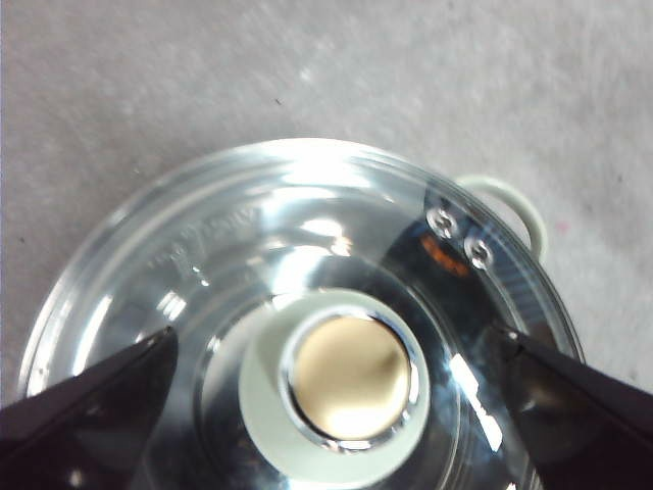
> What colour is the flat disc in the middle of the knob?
Gold or tan
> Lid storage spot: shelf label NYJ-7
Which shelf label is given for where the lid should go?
The lid should go to the shelf labelled NYJ-7.
> how far the lid @ 205,265 from gripper fingers
I need it in centimetres. No need to be exact.
14 centimetres away.
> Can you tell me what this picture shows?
A shiny metal lid with a round knob on top is seen from above on a grey surface, with dark gripper fingers reaching in from the lower corners.
